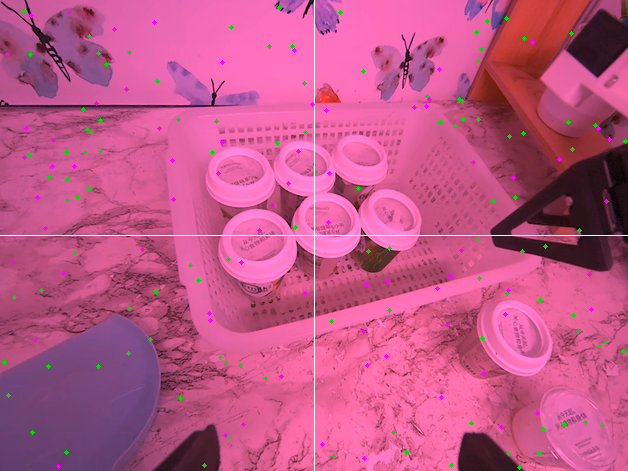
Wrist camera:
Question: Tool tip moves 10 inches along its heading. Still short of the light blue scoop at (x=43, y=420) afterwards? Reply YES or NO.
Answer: NO

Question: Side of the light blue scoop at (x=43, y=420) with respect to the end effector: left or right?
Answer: Left

